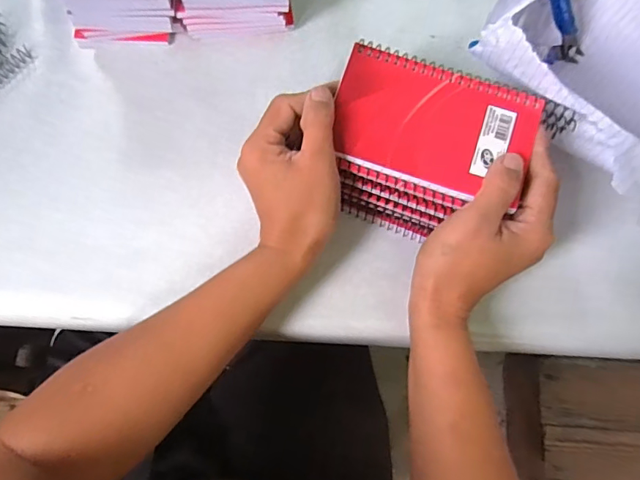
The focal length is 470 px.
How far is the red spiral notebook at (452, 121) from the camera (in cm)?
30.7
